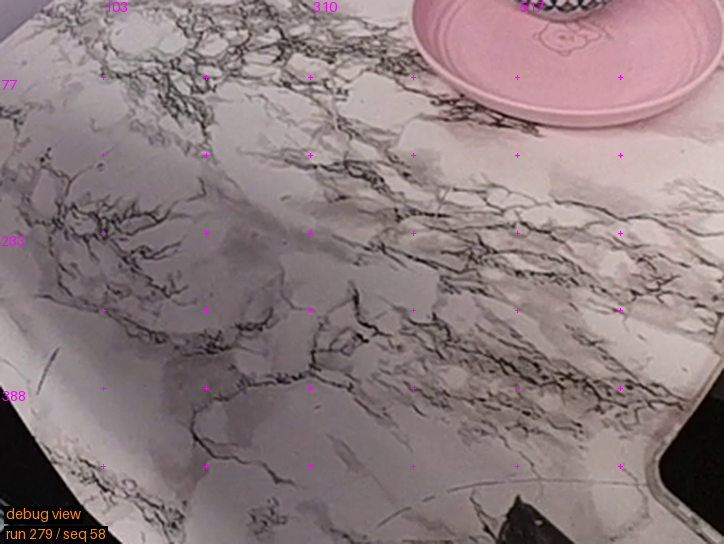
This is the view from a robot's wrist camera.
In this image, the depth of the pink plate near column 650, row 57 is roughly 0.34 meters.
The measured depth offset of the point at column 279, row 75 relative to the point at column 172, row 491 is 0.15 meters.
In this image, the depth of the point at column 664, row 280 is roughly 0.27 meters.
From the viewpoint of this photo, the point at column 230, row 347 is 0.29 meters away.
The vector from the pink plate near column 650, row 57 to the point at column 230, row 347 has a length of 0.29 meters.
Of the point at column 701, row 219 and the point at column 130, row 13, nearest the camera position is the point at column 701, row 219.
